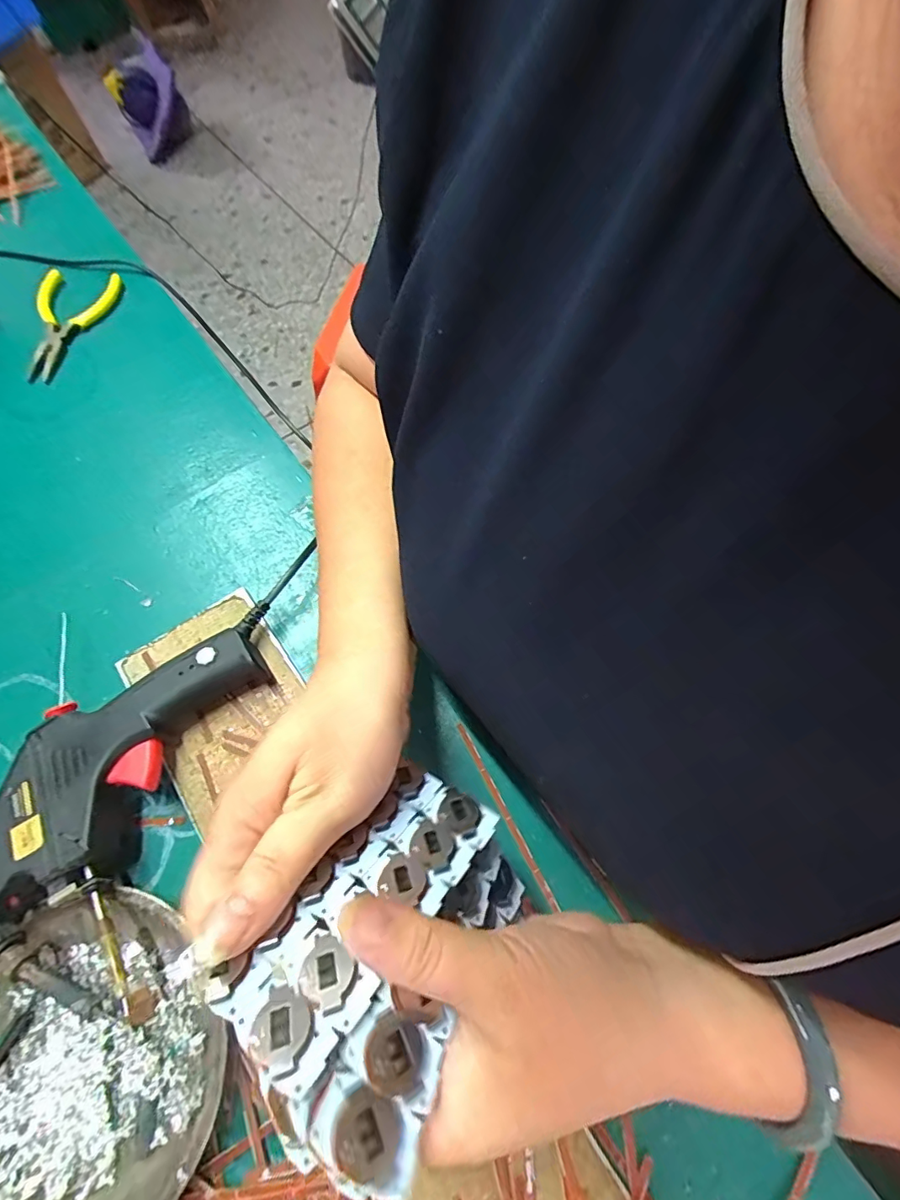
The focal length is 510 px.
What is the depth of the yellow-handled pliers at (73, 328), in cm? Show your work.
Opposite edges: (48, 269), (47, 383)
Actual span parallel to the image plane ≈ 10.0 cm
Span in pixels = √((48 - 47)² + (383 - 269)²) = 114 px
Depth = focal length · actual span / span in pixels = 510 · 10.0 / 114 = 44.7 cm
